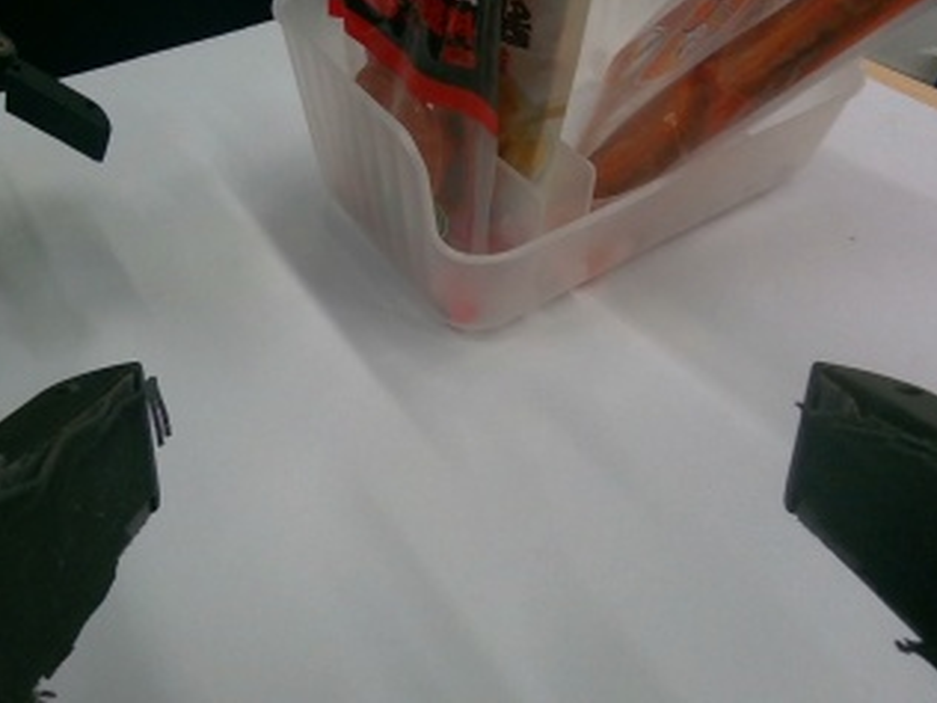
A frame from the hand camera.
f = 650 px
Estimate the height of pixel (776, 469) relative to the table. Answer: It's 0.0 centimetres up.
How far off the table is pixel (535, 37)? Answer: It's 10.4 centimetres up.
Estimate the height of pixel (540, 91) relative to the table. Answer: Its height is 8.7 centimetres.
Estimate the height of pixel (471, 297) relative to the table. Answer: Its height is 2.8 centimetres.
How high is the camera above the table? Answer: It's 20.2 centimetres up.
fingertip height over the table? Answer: I'd estimate 11.0 centimetres.
